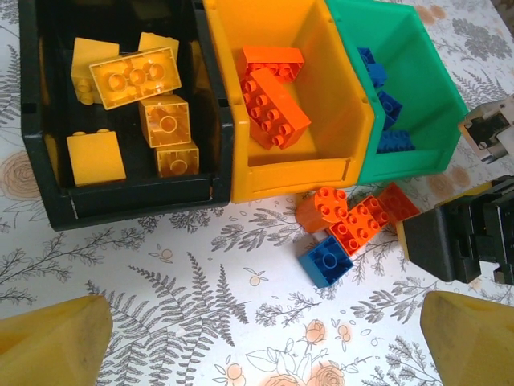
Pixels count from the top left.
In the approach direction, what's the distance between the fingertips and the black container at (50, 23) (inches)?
7.6 inches in the pointing direction.
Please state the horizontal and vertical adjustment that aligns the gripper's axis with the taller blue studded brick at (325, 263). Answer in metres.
The gripper should go 0.054 metres right and 0.099 metres down.
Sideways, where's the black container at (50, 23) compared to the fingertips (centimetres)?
It comes to 15.8 centimetres left.
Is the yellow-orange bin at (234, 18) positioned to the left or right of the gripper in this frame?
The yellow-orange bin at (234, 18)? left.
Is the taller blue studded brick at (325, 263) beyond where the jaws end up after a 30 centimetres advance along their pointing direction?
no
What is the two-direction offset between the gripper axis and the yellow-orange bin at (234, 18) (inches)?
The alignment correction needed for the yellow-orange bin at (234, 18) in the gripper frame is 1.0 inches left and 3.6 inches up.
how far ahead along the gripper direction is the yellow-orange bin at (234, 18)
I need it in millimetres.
Still 254 millimetres.
